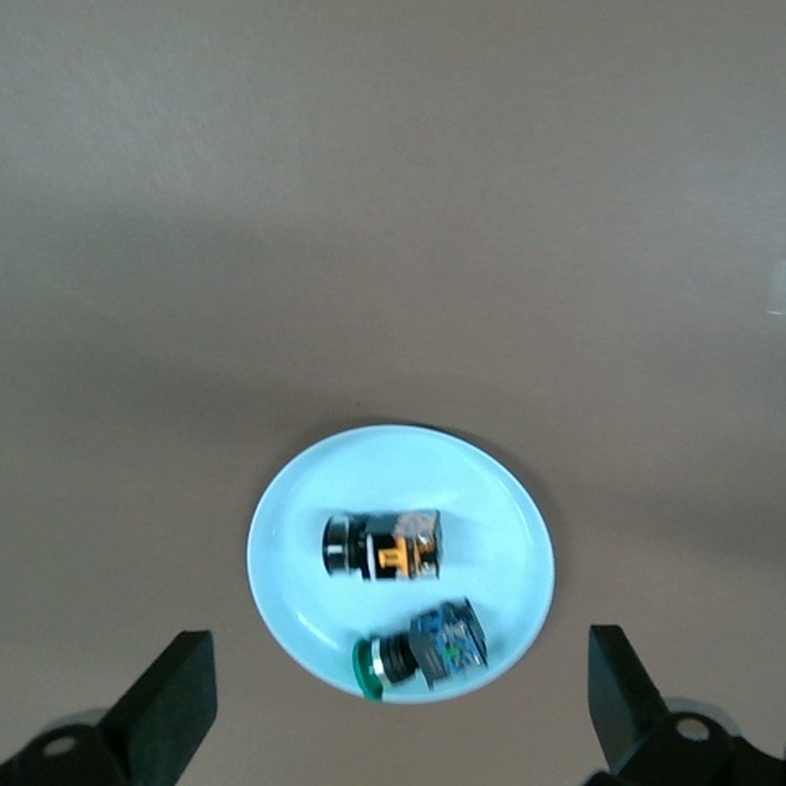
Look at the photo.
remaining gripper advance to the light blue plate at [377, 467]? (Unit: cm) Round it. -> Approximately 22 cm.
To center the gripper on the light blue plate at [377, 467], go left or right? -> Left, as far as I can tell.
